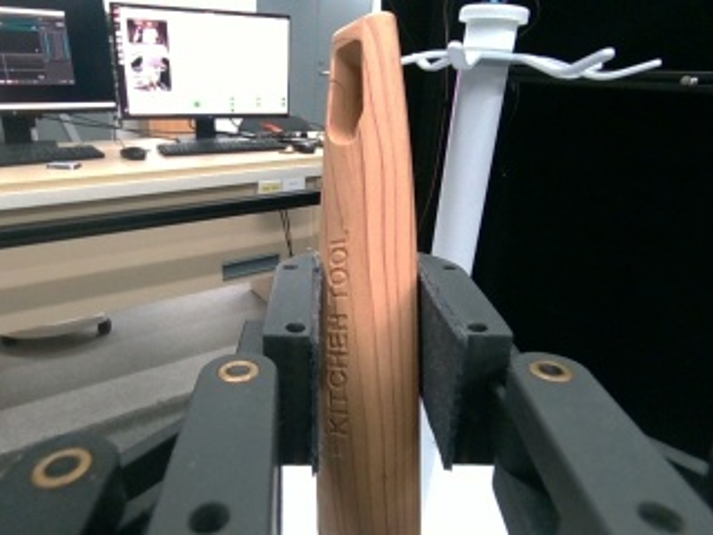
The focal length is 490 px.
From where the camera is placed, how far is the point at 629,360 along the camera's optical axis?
1217mm

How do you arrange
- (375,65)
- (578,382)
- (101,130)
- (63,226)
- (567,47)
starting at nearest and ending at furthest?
(578,382) < (375,65) < (63,226) < (567,47) < (101,130)

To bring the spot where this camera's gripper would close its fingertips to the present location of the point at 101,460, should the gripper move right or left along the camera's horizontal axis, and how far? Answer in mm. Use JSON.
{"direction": "left", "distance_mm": 29}

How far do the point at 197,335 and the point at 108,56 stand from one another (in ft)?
3.426

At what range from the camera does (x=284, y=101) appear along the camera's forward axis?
72.33 inches

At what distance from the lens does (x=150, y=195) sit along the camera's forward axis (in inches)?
51.35

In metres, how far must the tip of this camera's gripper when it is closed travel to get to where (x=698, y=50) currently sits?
1.170

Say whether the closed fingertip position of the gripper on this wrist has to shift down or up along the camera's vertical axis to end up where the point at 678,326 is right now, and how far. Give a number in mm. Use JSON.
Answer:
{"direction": "down", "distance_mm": 122}

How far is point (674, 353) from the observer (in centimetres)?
114.1

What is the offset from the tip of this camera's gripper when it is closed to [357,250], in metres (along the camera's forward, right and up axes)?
(-0.021, 0.000, 0.011)

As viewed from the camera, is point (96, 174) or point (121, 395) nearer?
point (96, 174)

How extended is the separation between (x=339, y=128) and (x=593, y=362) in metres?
1.366

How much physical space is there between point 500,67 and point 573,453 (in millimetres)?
162

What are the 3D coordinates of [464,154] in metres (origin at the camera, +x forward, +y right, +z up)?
(0.198, 0.043, 0.045)

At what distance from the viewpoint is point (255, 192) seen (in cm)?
149.8

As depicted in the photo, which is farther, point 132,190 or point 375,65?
point 132,190

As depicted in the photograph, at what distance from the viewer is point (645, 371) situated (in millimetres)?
1196

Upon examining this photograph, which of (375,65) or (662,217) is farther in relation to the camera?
(662,217)

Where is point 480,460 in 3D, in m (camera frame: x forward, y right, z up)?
(0.084, 0.021, -0.033)

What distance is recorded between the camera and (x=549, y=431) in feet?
0.198

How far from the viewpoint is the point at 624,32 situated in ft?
3.527

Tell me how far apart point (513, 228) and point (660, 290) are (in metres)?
0.388

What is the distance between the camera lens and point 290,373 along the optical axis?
3.00 inches

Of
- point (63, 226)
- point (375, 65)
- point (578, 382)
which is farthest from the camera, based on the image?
point (63, 226)

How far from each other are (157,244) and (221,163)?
1.044ft

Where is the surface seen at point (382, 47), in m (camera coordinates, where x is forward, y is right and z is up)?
(0.095, 0.005, 0.043)

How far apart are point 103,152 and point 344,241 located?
1.659 m
